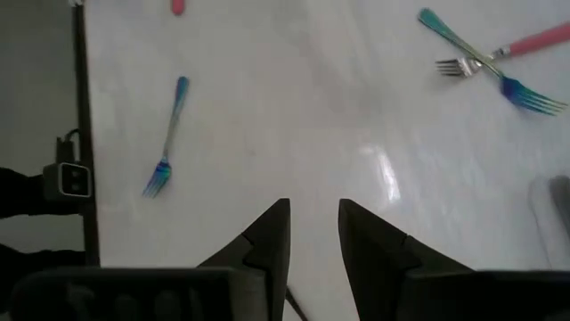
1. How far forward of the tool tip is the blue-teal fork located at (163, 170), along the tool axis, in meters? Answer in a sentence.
The forward distance from the fingertips along the gripper's axis to the blue-teal fork located at (163, 170) is 0.273 meters.
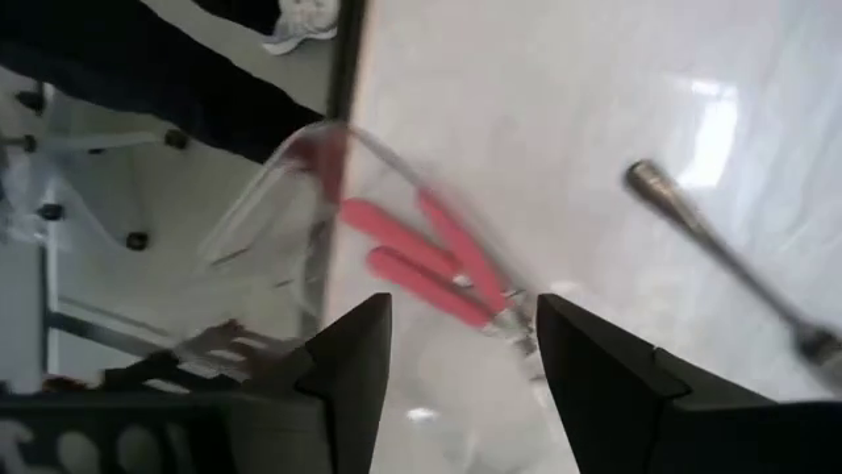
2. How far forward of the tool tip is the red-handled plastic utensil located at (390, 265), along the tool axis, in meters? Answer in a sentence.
The forward distance from the fingertips along the gripper's axis to the red-handled plastic utensil located at (390, 265) is 0.194 meters.
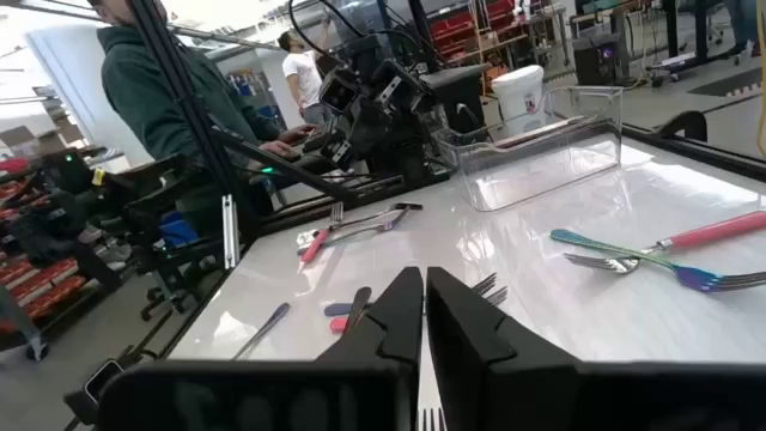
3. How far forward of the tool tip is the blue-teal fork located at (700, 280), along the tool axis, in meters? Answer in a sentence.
The forward distance from the fingertips along the gripper's axis to the blue-teal fork located at (700, 280) is 0.187 meters.
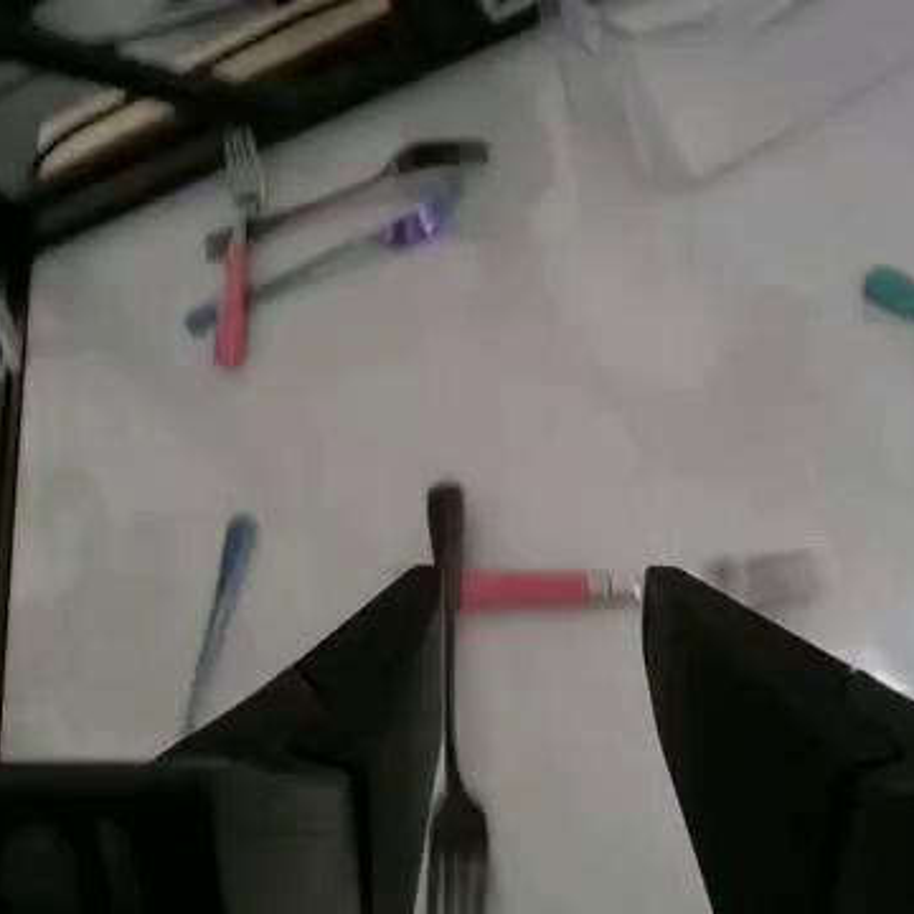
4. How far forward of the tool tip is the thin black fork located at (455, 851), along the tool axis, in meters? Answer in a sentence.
The forward distance from the fingertips along the gripper's axis to the thin black fork located at (455, 851) is 0.163 meters.
